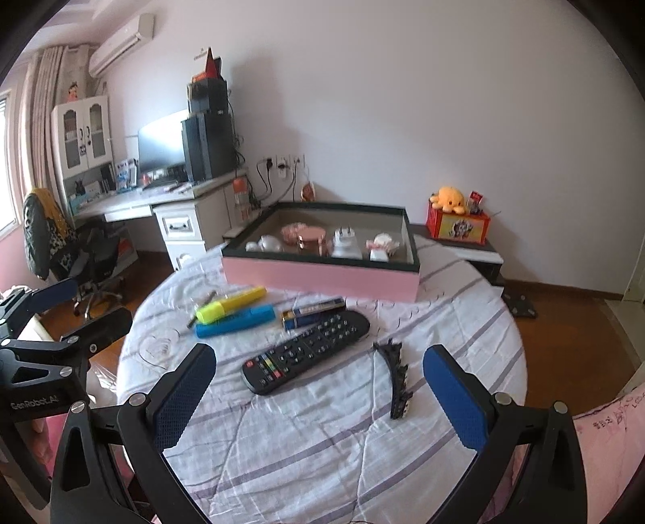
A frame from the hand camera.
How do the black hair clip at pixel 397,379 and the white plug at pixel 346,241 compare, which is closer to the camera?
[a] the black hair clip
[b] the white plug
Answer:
[a] the black hair clip
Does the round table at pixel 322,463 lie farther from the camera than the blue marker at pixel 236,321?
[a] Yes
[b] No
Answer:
[b] No
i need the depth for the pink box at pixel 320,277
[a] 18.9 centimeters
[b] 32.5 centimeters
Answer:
[b] 32.5 centimeters
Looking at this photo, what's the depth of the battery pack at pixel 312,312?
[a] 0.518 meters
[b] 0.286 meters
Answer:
[b] 0.286 meters
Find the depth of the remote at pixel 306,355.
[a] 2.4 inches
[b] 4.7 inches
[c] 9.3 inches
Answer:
[c] 9.3 inches
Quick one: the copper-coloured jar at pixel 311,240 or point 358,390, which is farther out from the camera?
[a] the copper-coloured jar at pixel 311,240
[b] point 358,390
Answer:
[a] the copper-coloured jar at pixel 311,240
